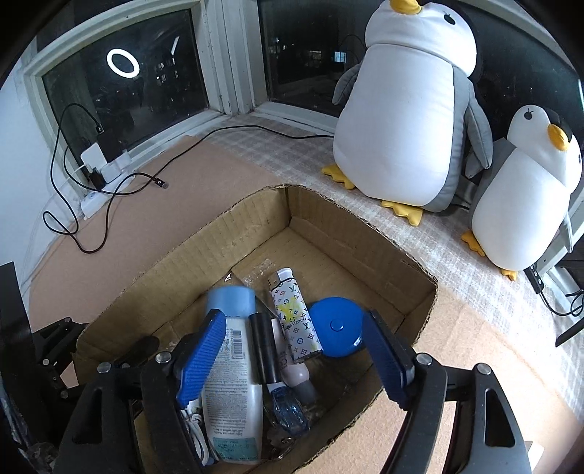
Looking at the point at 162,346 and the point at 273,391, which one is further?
the point at 162,346

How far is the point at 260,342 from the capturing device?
0.15m

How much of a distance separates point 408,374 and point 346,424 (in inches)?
2.21

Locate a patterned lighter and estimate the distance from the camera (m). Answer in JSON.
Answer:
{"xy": [294, 315], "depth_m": 0.163}

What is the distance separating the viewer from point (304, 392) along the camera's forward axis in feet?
0.45

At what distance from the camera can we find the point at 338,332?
0.530ft

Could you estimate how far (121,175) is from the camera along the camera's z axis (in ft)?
1.08

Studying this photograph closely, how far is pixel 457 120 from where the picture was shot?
0.507 feet

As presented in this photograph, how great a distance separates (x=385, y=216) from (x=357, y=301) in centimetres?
12.5

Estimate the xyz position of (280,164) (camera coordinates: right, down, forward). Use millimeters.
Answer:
(-20, -138, 331)

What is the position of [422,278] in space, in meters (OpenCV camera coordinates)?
(0.092, 0.017, 0.141)

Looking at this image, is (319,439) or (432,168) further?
(432,168)

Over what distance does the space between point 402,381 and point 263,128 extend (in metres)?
0.47

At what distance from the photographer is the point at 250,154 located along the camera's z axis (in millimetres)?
356

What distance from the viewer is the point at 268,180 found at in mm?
302

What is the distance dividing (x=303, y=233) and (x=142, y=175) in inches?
14.06

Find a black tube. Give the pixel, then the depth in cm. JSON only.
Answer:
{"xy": [264, 350], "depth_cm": 14.5}

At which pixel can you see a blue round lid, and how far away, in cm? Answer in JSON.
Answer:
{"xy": [338, 326], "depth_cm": 16.4}

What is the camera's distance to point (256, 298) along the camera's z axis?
196mm

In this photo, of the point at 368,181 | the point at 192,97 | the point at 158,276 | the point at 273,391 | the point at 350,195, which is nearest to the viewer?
the point at 273,391

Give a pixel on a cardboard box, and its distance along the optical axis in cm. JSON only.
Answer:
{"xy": [204, 237], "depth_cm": 17.8}

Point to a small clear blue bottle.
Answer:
(288, 410)

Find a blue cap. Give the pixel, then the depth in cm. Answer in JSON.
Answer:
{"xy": [231, 300], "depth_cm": 17.0}
